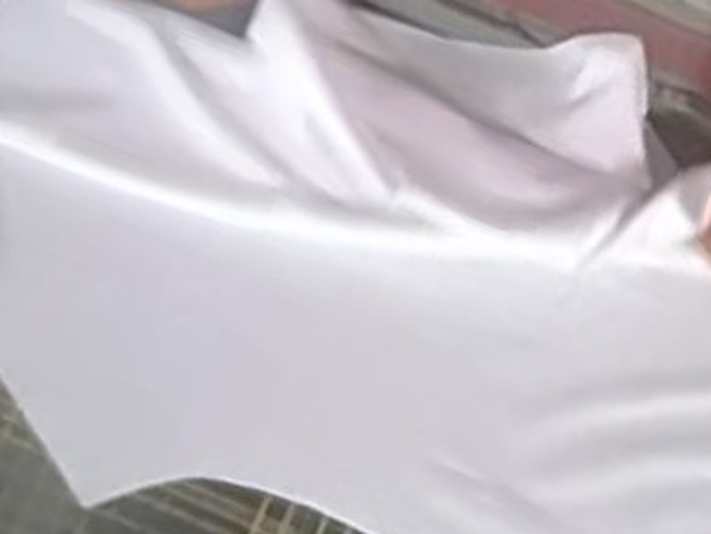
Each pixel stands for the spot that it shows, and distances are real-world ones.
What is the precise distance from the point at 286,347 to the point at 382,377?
39mm

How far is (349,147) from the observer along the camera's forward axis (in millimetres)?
562

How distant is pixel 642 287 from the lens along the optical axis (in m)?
0.554

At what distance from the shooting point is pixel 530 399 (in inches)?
21.80

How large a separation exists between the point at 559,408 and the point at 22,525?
0.212 meters

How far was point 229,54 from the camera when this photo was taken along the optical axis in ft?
1.865

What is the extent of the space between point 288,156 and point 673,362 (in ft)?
0.568

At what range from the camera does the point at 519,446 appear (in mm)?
553

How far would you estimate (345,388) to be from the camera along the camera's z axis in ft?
1.811

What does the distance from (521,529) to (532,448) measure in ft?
0.102

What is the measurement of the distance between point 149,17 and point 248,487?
0.626 ft

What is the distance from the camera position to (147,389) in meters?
0.553

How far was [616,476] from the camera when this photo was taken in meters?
0.556

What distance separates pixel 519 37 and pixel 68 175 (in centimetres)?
19.3

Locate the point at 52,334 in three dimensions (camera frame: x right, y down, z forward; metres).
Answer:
(-0.117, 0.026, 0.552)

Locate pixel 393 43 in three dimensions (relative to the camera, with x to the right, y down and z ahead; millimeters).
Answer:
(17, -99, 618)

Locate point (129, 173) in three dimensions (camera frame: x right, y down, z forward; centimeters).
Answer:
(-8.9, -3.7, 55.9)

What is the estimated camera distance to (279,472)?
0.553 metres
